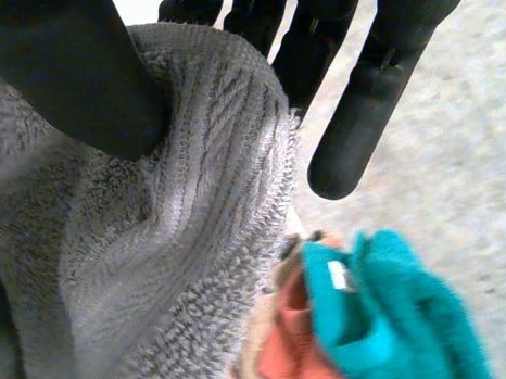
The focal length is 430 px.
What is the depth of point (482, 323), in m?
0.62
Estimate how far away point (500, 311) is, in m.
0.61
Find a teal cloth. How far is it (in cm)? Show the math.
Position in the image: (409, 351)
Edge pixels: (343, 374), (469, 321)
Size in pixels = sqrt((469 - 343)^2 + (374 - 321)^2) = 137 px
Actual size: about 7.7 cm
Depth = focal length * actual size / size in pixels = 430 * 7.7 / 137 = 24.2 cm
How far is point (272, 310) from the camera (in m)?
0.30
